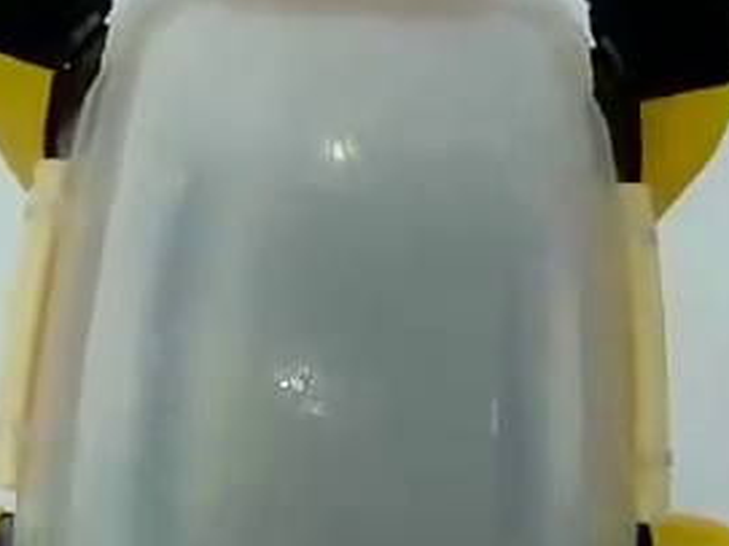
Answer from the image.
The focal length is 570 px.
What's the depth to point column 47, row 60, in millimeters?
Around 84 millimeters
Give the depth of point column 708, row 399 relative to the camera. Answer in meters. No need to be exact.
Around 0.16 meters
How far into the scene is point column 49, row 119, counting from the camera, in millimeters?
Around 94 millimeters
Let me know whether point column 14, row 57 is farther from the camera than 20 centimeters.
No
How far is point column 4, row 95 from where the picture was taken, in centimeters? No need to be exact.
Around 9 centimeters
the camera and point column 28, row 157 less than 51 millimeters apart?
No
